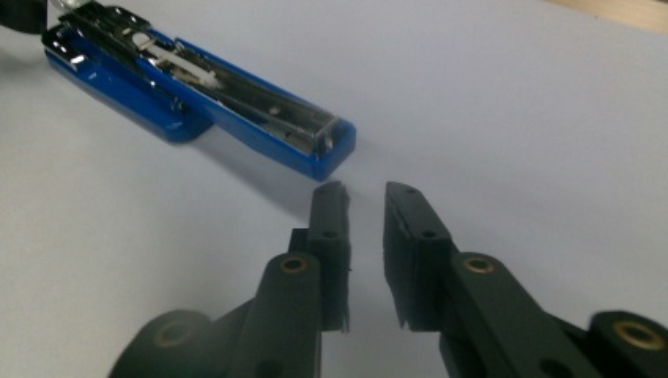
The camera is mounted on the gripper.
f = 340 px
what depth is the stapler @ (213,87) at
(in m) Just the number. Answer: 0.149
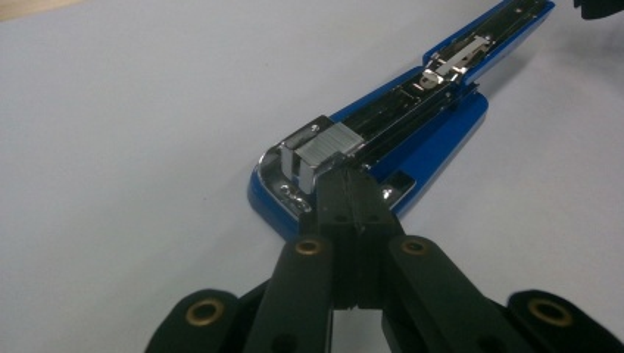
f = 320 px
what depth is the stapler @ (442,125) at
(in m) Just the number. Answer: 0.157
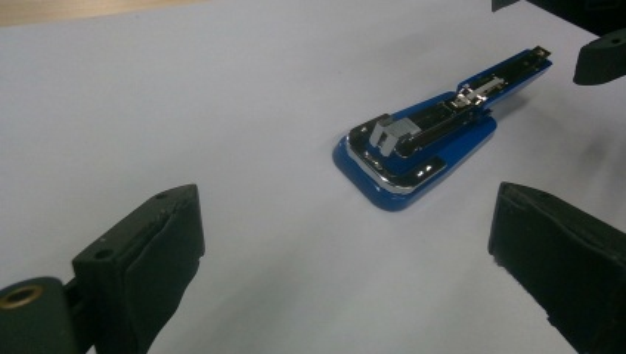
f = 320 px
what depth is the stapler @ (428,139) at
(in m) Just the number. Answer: 0.194
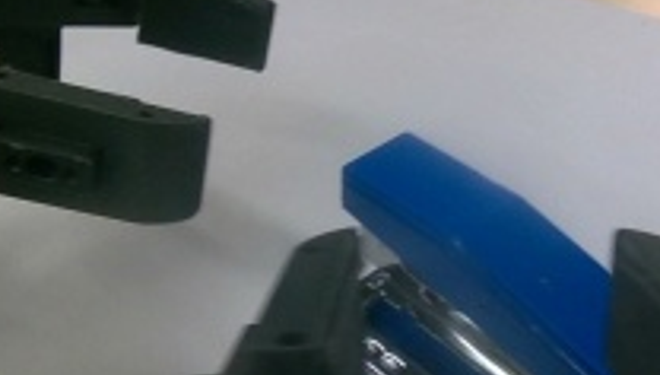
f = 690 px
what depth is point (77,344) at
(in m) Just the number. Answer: 0.219
